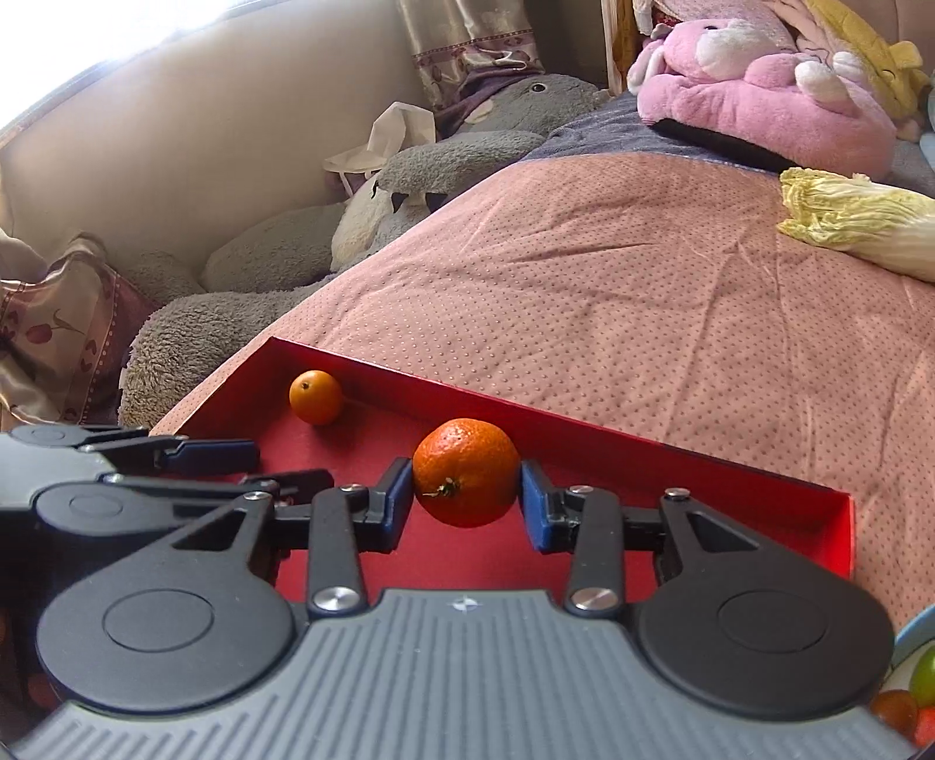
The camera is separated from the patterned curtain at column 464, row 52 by 117.6 cm.
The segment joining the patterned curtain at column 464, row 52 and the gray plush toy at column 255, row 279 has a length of 101.5 cm.
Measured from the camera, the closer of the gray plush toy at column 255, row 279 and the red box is the red box.
